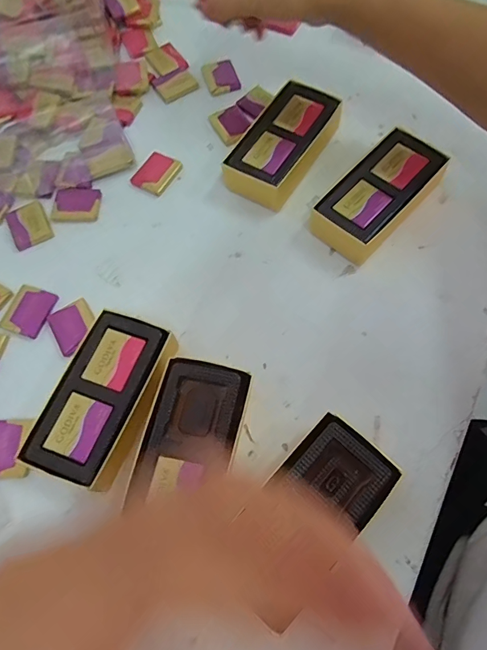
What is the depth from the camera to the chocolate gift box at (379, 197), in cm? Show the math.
Edge pixels: (426, 143), (328, 246)
Actual size across the line of sight ≈ 11.9 cm
Size in pixels = √((426 - 328)² + (246 - 143)²) = 142 px
Focal length ≈ 410 px
Depth = focal length · actual size / size in pixels = 410 · 11.9 / 142 = 34.4 cm
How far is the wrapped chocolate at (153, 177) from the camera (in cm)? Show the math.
Edge pixels: (170, 157), (142, 190)
Actual size across the line of sight ≈ 3.9 cm
Size in pixels = √((170 - 142)² + (190 - 157)²) = 43 px
Depth = focal length · actual size / size in pixels = 410 · 3.9 / 43 = 37.2 cm
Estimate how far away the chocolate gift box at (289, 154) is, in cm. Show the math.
Edge pixels: (321, 91), (242, 197)
Actual size across the line of sight ≈ 11.7 cm
Size in pixels = √((321 - 242)² + (197 - 91)²) = 132 px
Depth = focal length · actual size / size in pixels = 410 · 11.7 / 132 = 36.3 cm
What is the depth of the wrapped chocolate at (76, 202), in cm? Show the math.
Edge pixels: (53, 204), (100, 204)
Actual size across the line of sight ≈ 4.2 cm
Size in pixels = 100 - 53 = 47 px
Depth = focal length · actual size / size in pixels = 410 · 4.2 / 47 = 36.6 cm
